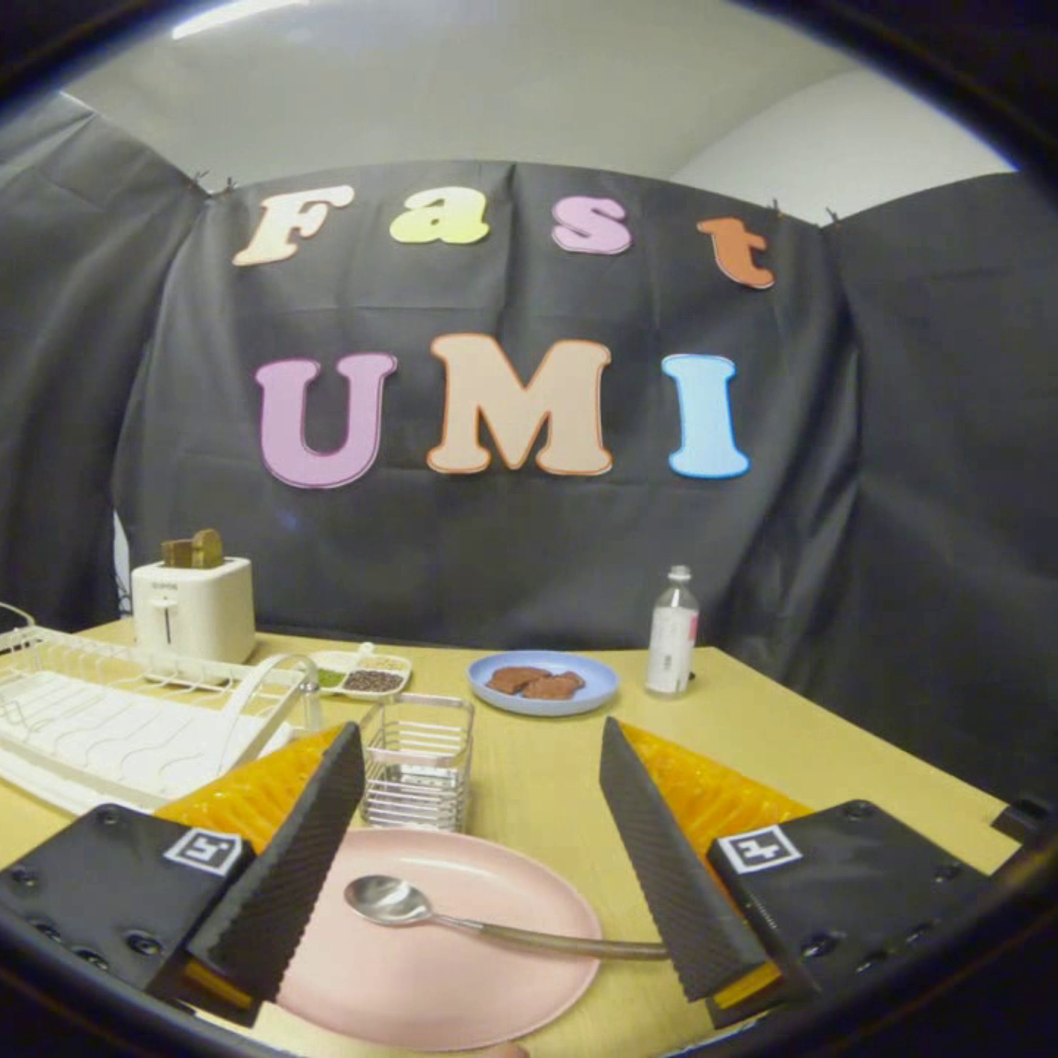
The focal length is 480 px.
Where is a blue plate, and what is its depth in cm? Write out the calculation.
Location: (545, 659)
Edges: (470, 684), (617, 684)
Apparent size = 617 − 470 = 147 px
Actual size ≈ 20.4 cm
Depth = focal length × actual size / apparent size = 480 × 20.4 / 147 = 66.6 cm
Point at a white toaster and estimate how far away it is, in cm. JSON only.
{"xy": [193, 604], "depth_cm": 47.0}
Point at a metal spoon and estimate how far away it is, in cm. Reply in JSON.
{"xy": [382, 894], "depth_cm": 20.2}
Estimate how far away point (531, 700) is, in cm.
54.4
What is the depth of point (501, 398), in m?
0.91
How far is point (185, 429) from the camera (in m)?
0.81
